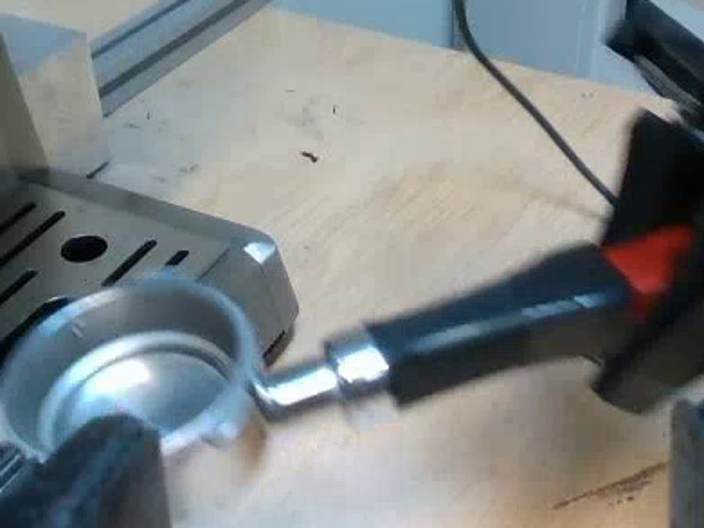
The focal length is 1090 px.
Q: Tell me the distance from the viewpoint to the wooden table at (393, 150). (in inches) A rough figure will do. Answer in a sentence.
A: The depth is 25 in.
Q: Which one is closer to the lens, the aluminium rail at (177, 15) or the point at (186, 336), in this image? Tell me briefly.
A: Closer: the point at (186, 336)
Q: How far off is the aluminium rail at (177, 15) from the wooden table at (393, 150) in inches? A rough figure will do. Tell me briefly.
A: 7 in or so.
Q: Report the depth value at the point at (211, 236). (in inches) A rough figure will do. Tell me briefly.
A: Estimated at 18 in.
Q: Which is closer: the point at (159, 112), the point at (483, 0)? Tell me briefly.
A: Closer: the point at (159, 112)
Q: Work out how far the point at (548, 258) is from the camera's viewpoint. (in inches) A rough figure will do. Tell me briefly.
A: Close to 12 in.
